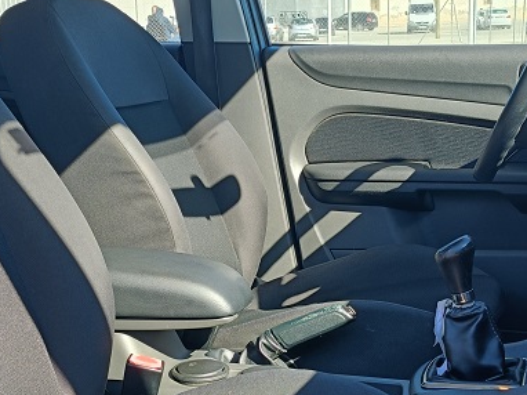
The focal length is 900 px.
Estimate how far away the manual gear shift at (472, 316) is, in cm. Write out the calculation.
Edges: (463, 235), (472, 382)
Actual size ≈ 19.3 cm
Size in pixels = √((472 − 463)² + (382 − 235)²) = 147 px
Depth = focal length × actual size ÷ size in pixels = 900 × 19.3 ÷ 147 = 118.2 cm
